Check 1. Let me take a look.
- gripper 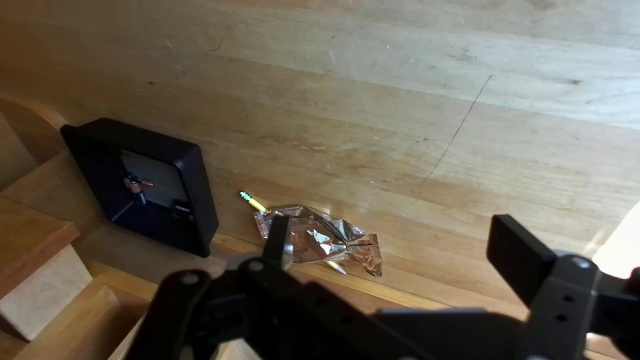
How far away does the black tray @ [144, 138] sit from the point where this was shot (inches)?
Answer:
17.1
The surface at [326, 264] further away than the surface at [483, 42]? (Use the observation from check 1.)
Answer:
Yep.
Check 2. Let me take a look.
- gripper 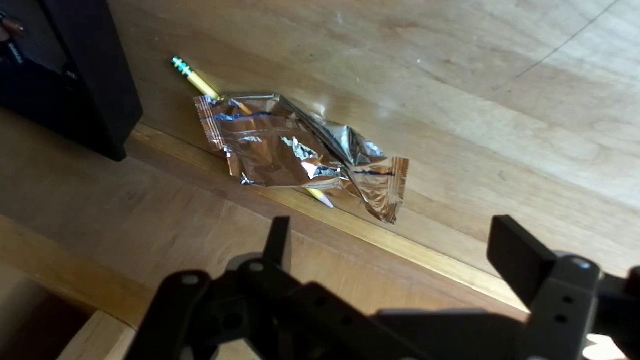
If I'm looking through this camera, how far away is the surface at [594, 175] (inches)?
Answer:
7.9
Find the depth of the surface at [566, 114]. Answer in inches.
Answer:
7.2
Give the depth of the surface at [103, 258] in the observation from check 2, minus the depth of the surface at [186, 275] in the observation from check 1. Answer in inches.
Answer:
8.8
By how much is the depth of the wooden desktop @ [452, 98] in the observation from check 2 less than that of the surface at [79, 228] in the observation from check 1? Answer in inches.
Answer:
14.2
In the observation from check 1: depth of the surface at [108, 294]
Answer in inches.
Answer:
14.8
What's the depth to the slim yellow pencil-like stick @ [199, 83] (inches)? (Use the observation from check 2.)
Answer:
10.7
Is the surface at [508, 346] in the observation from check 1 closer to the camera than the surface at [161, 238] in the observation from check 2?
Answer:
Yep.
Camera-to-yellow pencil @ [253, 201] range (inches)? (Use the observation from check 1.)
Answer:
18.0
